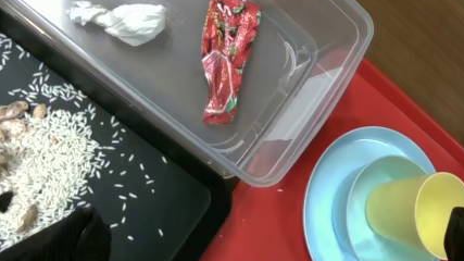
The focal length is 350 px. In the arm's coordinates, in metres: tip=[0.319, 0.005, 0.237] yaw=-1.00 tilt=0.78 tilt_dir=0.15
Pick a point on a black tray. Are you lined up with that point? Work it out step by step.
Black tray: pixel (186, 208)
Where the gripper would land if lowered vertically: (173, 198)
Error right in the image ≈ 0.012 m
Error up in the image ≈ -0.009 m
Image right, in the arm's axes = (cos(yaw), sin(yaw)) = (cos(-1.00), sin(-1.00)) = (0.540, -0.841)
Image up, in the arm's axes = (-sin(yaw), cos(yaw)) = (0.841, 0.540)
Move = error right * image right + error up * image up = 0.012 * (0.540, -0.841) + (-0.009) * (0.841, 0.540) = (-0.001, -0.015) m
Goal = tip + move = (0.319, 0.005) + (-0.001, -0.015) = (0.318, -0.010) m
Distance to move = sqrt((-0.001)^2 + (-0.015)^2) = 0.015 m
Lined up (within 0.02 m)? 0.015 < 0.02, so yes
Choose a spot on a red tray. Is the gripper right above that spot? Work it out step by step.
Red tray: pixel (256, 259)
Where the gripper would land if lowered vertically: (173, 198)
Error right in the image ≈ 0.081 m
Error up in the image ≈ -0.055 m
Image right, in the arm's axes = (cos(yaw), sin(yaw)) = (cos(-1.00), sin(-1.00)) = (0.540, -0.841)
Image up, in the arm's axes = (-sin(yaw), cos(yaw)) = (0.841, 0.540)
Move = error right * image right + error up * image up = 0.081 * (0.540, -0.841) + (-0.055) * (0.841, 0.540) = (-0.003, -0.098) m
Goal = tip + move = (0.319, 0.005) + (-0.003, -0.098) = (0.316, -0.093) m
Distance to move = sqrt((-0.003)^2 + (-0.098)^2) = 0.098 m
Lined up (within 0.02 m)? 0.098 >= 0.02, so no
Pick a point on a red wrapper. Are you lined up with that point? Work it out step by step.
Red wrapper: pixel (232, 22)
Where the gripper would land if lowered vertically: (173, 198)
Error right in the image ≈ 0.043 m
Error up in the image ≈ 0.174 m
Image right, in the arm's axes = (cos(yaw), sin(yaw)) = (cos(-1.00), sin(-1.00)) = (0.540, -0.841)
Image up, in the arm's axes = (-sin(yaw), cos(yaw)) = (0.841, 0.540)
Move = error right * image right + error up * image up = 0.043 * (0.540, -0.841) + 0.174 * (0.841, 0.540) = (0.170, 0.058) m
Goal = tip + move = (0.319, 0.005) + (0.170, 0.058) = (0.489, 0.063) m
Distance to move = sqrt(0.170^2 + 0.058^2) = 0.180 m
Lined up (within 0.02 m)? 0.180 >= 0.02, so no
